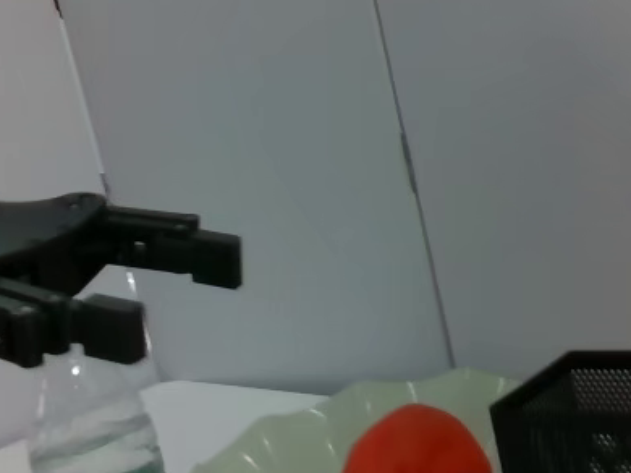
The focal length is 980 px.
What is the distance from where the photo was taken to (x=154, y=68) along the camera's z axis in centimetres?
92.9

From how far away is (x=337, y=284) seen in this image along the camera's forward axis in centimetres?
83.2

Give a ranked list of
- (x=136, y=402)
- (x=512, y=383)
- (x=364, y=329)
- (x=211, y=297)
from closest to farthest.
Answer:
(x=136, y=402) → (x=512, y=383) → (x=364, y=329) → (x=211, y=297)

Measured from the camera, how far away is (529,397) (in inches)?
16.17

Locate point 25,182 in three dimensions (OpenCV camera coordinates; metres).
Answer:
(-0.281, -0.053, 0.978)

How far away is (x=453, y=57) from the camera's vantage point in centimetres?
68.0

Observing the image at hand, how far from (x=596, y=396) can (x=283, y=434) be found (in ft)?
0.802

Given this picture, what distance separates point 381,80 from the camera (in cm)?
73.5

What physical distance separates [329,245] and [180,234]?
0.378 m

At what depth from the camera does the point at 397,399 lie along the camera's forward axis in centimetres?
63.2

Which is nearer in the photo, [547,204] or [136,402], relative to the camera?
[136,402]

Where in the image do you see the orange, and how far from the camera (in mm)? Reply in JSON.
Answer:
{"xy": [410, 464], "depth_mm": 499}

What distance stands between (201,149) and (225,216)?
0.065 meters

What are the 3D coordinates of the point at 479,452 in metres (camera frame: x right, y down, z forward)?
(0.088, 0.116, 0.520)

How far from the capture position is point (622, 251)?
62.1 centimetres

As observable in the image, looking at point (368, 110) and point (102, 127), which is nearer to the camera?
point (368, 110)

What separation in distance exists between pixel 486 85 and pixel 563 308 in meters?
0.163

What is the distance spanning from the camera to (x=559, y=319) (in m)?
0.674
